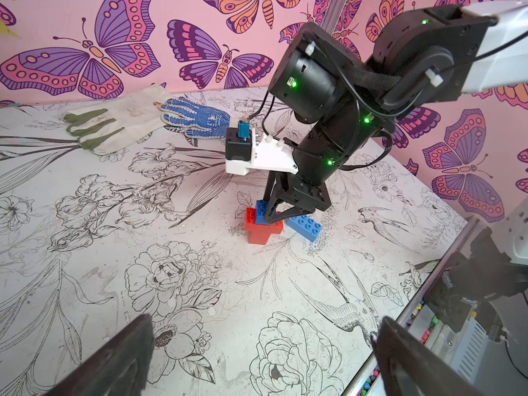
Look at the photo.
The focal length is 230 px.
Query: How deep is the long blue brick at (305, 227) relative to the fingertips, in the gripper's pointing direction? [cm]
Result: 30.9 cm
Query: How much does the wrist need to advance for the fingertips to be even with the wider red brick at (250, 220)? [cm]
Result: 26.2 cm
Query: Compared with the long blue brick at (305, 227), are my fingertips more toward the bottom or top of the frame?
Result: bottom
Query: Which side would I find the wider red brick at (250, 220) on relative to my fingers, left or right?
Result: left
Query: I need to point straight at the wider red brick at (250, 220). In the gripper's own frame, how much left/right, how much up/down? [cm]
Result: left by 3.0 cm / down by 11.1 cm
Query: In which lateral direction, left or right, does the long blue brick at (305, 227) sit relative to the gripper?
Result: right
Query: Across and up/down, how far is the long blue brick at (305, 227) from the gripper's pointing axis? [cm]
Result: right by 7.0 cm / down by 15.7 cm
